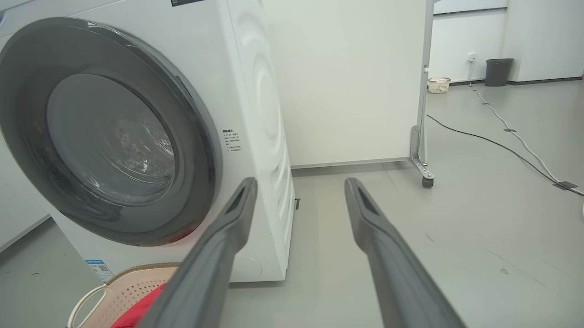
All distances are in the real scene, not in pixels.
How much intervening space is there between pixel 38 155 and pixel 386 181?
3.669 ft

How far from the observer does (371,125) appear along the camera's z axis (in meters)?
0.983

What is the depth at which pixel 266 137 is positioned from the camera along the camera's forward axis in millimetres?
538

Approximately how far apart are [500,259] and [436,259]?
0.160 m

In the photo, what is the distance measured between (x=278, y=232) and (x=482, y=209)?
0.707 meters

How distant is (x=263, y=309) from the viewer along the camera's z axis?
1.858 ft

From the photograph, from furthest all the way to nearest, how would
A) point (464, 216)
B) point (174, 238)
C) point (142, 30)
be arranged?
1. point (464, 216)
2. point (174, 238)
3. point (142, 30)

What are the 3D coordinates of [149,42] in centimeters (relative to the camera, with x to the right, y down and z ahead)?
(-22.6, -22.4, 35.4)

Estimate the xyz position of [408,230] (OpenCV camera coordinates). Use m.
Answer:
(0.386, 0.162, 0.727)

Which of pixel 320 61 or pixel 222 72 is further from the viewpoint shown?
pixel 320 61

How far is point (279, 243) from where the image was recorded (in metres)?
0.595

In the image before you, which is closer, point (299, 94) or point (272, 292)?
point (272, 292)

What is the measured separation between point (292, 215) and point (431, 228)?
466 mm

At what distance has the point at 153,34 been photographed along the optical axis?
0.348 m

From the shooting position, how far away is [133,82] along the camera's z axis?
0.364 m

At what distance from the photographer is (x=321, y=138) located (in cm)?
103.7

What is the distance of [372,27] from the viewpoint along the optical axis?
0.789m

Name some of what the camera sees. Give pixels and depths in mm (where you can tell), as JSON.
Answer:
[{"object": "white partition", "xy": [356, 82], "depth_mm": 900}, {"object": "dark bin", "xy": [497, 72]}]
